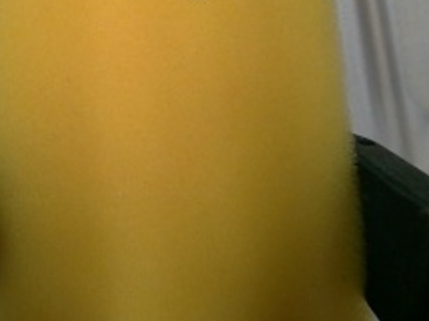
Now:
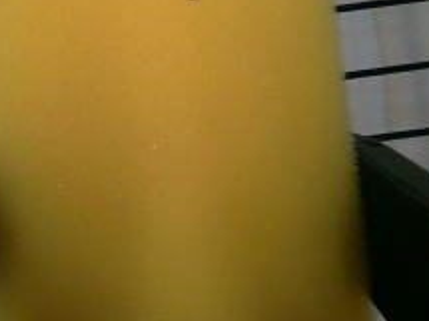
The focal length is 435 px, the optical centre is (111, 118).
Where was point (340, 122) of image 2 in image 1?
on the gripper
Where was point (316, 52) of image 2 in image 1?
moved
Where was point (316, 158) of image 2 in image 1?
moved
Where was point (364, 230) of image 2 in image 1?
on the gripper
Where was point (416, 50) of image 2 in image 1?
out of view
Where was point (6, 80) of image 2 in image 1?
moved
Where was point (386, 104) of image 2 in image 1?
out of view
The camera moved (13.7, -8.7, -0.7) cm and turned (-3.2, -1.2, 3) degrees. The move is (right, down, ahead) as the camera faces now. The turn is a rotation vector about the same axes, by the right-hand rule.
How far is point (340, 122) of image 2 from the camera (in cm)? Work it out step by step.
In image 1: it moves with the camera, so can't triangulate
Depth ≈ 7.5 cm
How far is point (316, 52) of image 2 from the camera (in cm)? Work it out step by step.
In image 1: it moved, so can't triangulate
Depth ≈ 7.2 cm
